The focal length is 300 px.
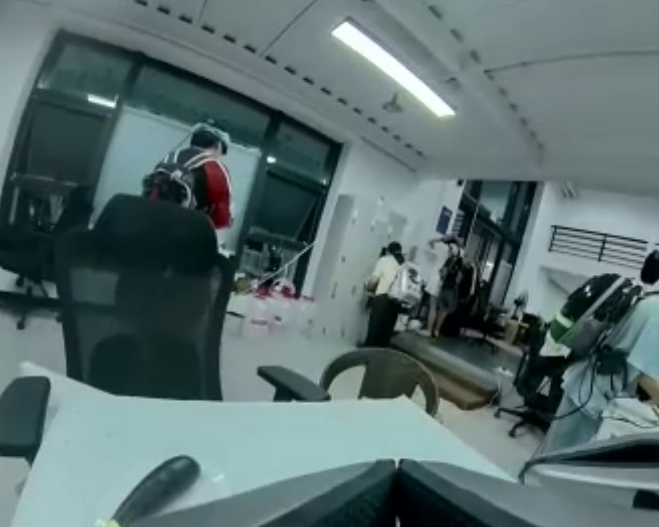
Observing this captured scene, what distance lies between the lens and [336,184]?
3.84 metres

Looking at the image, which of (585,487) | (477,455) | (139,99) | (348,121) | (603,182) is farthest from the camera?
(348,121)

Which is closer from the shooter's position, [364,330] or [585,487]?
[585,487]

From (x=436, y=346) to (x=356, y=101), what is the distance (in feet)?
10.07

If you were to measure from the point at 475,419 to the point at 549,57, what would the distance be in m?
2.96

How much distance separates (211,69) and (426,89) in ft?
7.26

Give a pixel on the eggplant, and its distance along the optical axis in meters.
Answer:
[157,487], 0.258 meters

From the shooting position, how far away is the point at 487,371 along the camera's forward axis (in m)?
2.92

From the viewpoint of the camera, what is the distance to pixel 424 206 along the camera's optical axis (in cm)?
444.7

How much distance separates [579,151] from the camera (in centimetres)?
242.6

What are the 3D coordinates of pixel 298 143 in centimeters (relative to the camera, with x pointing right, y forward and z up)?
(-41.2, 380.6, 149.2)

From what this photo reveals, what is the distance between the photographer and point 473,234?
4449mm

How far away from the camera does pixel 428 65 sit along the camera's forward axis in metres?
2.32

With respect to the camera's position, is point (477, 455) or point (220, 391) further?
point (220, 391)

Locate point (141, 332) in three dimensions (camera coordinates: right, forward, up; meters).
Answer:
(-0.521, 0.785, -0.173)

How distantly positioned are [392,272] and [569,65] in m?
2.42

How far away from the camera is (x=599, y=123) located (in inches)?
75.08

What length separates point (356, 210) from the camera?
11.339ft
